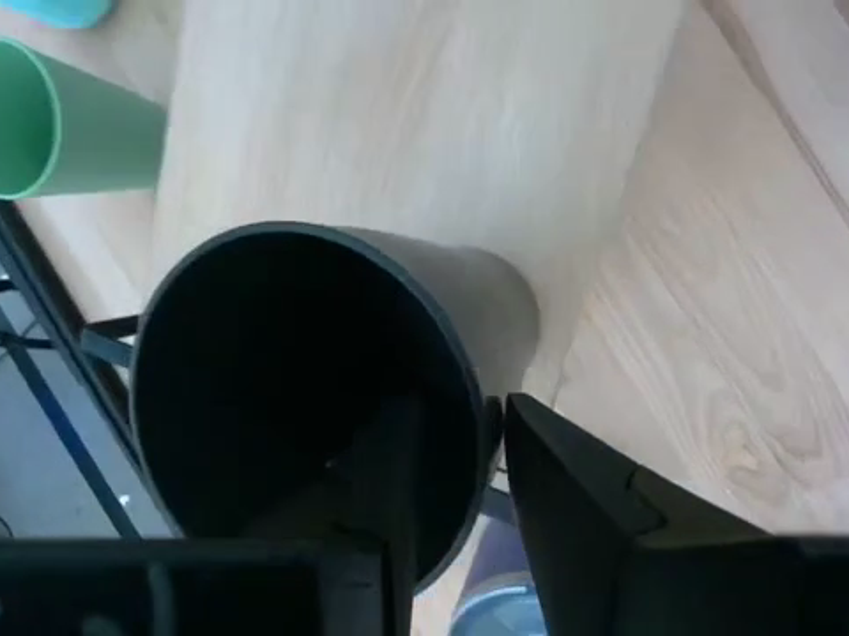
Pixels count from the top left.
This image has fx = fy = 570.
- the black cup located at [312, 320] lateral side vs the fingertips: left
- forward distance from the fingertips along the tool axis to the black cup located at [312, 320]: 5.4cm
